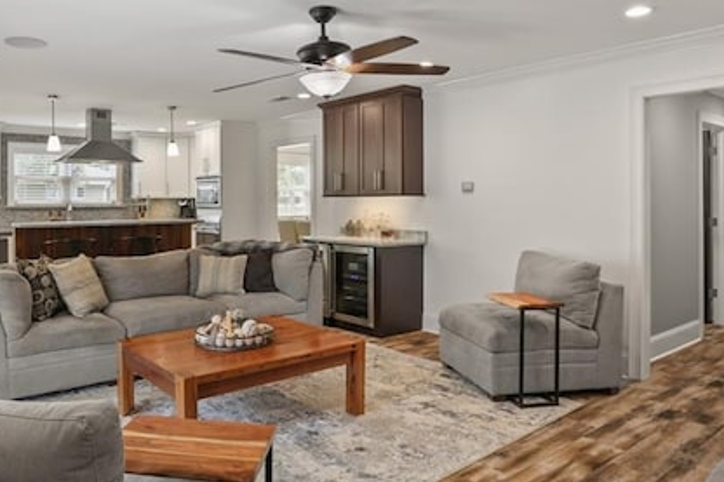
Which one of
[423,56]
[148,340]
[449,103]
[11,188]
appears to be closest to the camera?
[148,340]

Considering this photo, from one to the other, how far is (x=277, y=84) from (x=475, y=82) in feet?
6.08

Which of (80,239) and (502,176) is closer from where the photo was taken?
(502,176)

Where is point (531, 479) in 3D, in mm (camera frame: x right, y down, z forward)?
(790, 1126, 2942)

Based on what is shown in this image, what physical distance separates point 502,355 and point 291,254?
6.85 ft

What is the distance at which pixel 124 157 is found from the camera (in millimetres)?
6873

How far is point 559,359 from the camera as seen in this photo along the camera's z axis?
13.6ft

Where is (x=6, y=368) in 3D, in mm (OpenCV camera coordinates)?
(-2308, 827, 3581)

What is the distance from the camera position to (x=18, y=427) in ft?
3.65

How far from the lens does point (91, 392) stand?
392 centimetres

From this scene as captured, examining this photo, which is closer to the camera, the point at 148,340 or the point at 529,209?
the point at 148,340

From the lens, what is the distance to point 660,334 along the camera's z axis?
210 inches

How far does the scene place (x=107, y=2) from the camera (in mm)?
3105

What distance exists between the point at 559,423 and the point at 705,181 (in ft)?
12.9

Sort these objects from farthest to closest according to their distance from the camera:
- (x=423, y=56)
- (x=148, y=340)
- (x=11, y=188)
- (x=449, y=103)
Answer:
(x=11, y=188), (x=449, y=103), (x=423, y=56), (x=148, y=340)

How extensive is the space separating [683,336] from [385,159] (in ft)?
10.2

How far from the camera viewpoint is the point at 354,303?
6.03 meters

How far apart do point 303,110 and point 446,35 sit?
351 centimetres

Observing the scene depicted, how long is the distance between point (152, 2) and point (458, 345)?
122 inches

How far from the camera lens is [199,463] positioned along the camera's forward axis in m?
1.50

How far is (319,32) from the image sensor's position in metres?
3.78

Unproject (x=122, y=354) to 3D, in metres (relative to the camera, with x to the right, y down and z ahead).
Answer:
(-1.46, 0.69, 3.44)

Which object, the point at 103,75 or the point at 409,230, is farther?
the point at 409,230
